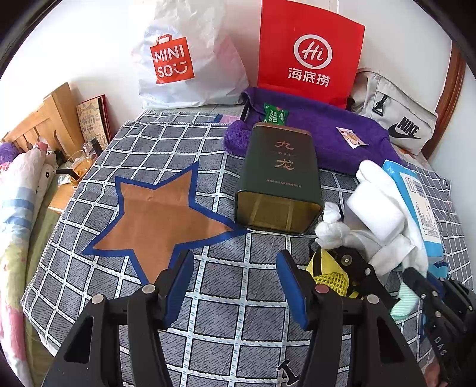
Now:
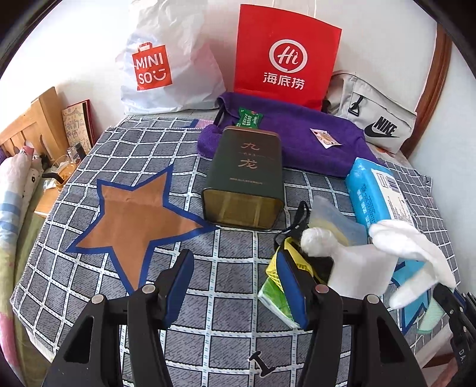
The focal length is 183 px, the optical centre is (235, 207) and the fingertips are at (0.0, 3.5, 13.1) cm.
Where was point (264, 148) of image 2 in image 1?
[298, 148]
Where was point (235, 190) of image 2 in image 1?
[272, 193]
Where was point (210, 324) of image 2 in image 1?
[240, 333]
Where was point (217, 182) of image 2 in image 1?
[252, 184]
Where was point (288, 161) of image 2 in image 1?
[319, 161]
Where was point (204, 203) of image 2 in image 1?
[237, 206]
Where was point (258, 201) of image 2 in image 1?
[290, 204]
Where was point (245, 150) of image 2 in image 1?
[280, 149]
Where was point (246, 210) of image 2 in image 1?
[278, 213]
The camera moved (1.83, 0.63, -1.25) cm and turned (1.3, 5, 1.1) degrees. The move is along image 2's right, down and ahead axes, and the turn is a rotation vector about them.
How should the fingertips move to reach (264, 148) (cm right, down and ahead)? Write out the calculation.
Match in image 1: (298, 148)
Lens distortion: too large to triangulate
Estimated depth: about 20.6 cm
Right of the camera: about 3.4 cm
Down from the camera: about -6.8 cm
Offset = (right, down, depth) - fingertips = (3.4, -6.8, 20.6) - (0.0, 3.5, 13.1) = (3.4, -10.3, 7.5) cm
If I closed now, would that point be between the fingertips? no
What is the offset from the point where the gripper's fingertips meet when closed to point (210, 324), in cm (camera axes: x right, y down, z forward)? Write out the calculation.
Match in image 1: (240, 333)
Lens distortion: too large to triangulate
Estimated depth: about 14.6 cm
Right of the camera: about -2.3 cm
Down from the camera: about 11.0 cm
Offset = (right, down, depth) - fingertips = (-2.3, 11.0, 14.6) - (0.0, 3.5, 13.1) = (-2.3, 7.5, 1.5) cm
If I closed now, would that point be between the fingertips? no
